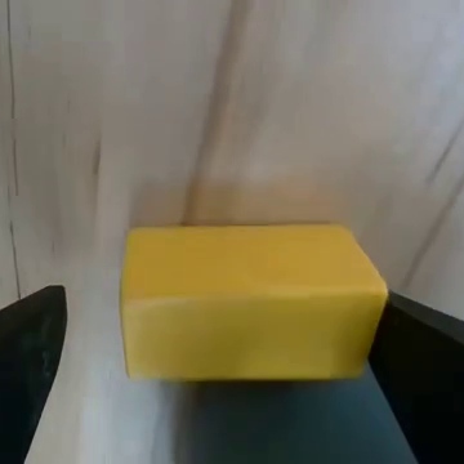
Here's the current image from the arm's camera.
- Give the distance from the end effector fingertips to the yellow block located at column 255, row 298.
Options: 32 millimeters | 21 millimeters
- 21 millimeters
